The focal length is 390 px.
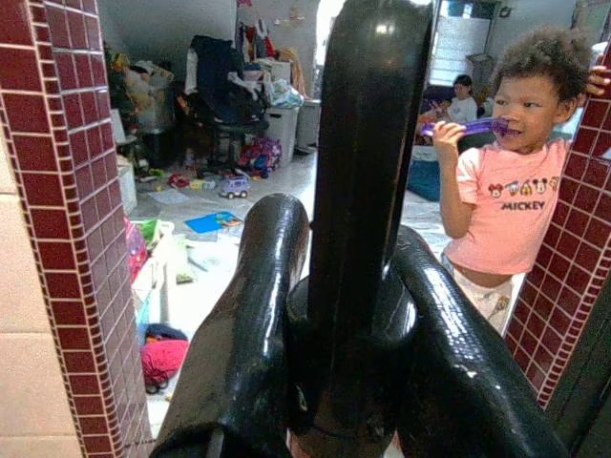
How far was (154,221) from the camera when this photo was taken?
1.14 m

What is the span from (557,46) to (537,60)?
3.7 cm

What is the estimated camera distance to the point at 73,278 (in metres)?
0.54

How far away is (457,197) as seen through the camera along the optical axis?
875mm

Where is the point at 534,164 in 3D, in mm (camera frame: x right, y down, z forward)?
(478, -134, 814)

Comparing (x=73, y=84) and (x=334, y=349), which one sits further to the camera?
(x=73, y=84)

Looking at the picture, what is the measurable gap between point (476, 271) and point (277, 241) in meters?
0.95

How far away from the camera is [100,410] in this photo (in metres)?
0.66

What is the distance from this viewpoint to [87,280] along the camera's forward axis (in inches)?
21.73

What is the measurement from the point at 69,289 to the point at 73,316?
0.155ft

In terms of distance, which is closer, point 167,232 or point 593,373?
point 593,373

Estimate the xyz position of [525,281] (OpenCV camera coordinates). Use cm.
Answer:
(48.2, 11.7, 85.4)

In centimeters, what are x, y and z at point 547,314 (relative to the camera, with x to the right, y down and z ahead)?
(48.8, 17.5, 78.4)

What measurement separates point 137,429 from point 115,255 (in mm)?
414

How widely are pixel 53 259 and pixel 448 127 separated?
0.77m

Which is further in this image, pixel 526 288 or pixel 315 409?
pixel 526 288

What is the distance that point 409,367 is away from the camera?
0.208ft

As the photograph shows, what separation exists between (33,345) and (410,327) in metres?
0.70

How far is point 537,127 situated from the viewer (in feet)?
2.57

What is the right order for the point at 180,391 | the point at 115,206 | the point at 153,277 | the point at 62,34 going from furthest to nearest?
the point at 153,277 > the point at 115,206 > the point at 62,34 > the point at 180,391

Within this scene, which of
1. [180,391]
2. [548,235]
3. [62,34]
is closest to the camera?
[180,391]

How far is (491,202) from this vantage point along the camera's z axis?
85.1 cm

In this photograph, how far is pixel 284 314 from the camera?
64 mm
